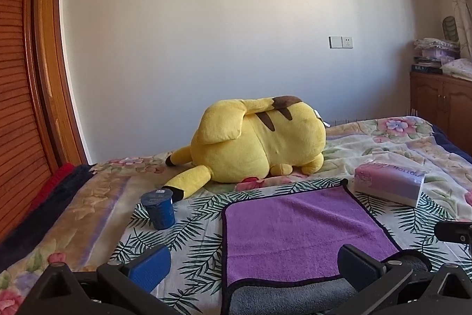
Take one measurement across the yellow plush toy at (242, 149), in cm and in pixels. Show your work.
Actual span ≈ 21.3 cm
Opposite edges: (233, 99), (248, 177)
Apparent span = √((248 - 233)² + (177 - 99)²) = 79 px
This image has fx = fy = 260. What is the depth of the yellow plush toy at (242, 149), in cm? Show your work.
Depth = focal length · actual span / apparent span = 260 · 21.3 / 79 = 70.1 cm
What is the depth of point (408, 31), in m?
1.428
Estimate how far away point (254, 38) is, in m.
1.438
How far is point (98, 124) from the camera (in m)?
1.555
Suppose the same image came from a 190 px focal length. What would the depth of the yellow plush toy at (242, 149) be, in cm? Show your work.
Depth = focal length · actual span / apparent span = 190 · 21.3 / 79 = 51.2 cm
